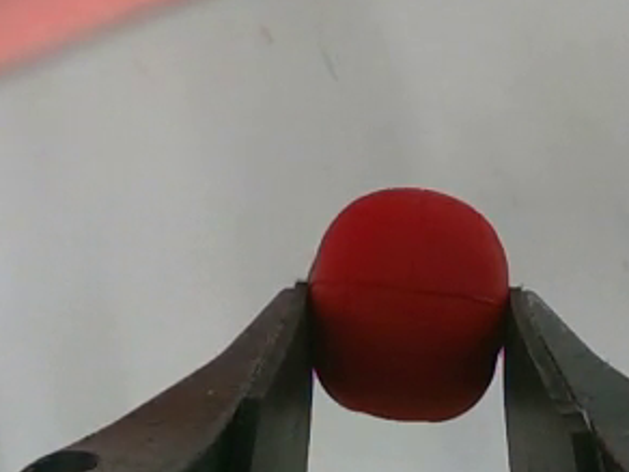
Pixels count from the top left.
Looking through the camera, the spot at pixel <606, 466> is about 2.9 inches away.
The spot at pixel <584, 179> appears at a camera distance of 14.0 inches.
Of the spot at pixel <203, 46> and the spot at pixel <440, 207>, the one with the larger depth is the spot at pixel <203, 46>.
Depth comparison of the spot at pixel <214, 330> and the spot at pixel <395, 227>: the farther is the spot at pixel <214, 330>.
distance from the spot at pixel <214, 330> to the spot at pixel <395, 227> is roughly 11.3 inches
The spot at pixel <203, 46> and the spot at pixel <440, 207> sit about 11.9 inches from each other.
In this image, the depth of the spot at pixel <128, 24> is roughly 17.2 inches.
